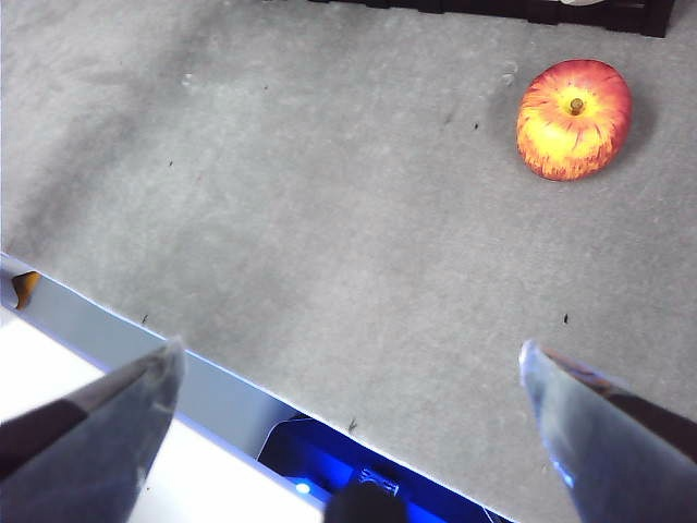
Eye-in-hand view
Q1. Distance and direction, both horizontal and vertical, from the gripper's aim to the apple located at [574, 117]? Round it. Don't use digits.
A1. Thirteen centimetres to the right / four centimetres up.

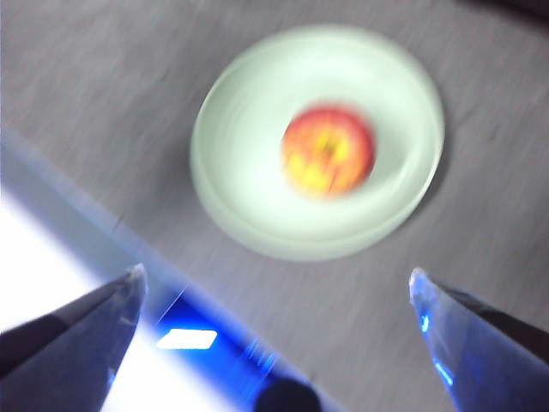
Q2. Distance and direction, both horizontal and vertical, from the gripper's aim to the green plate located at [304, 66]? Round it. Don't use digits.
A2. Two centimetres to the right / six centimetres up.

